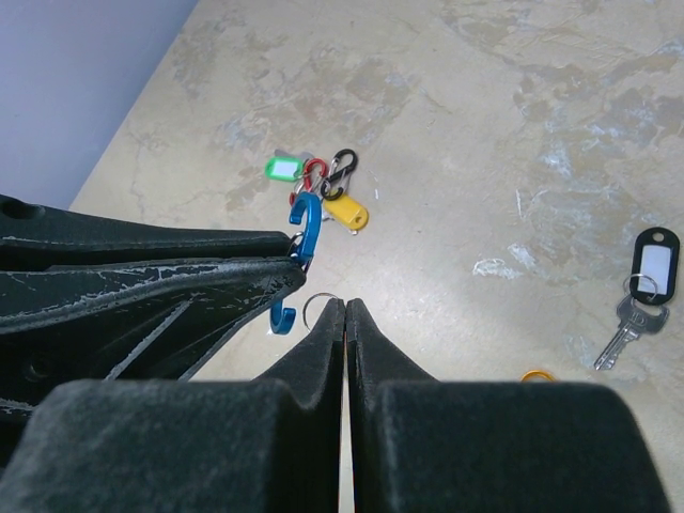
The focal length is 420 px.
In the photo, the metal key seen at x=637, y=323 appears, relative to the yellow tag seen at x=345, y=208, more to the right.
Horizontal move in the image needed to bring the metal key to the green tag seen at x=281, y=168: left.
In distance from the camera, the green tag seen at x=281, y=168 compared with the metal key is farther.
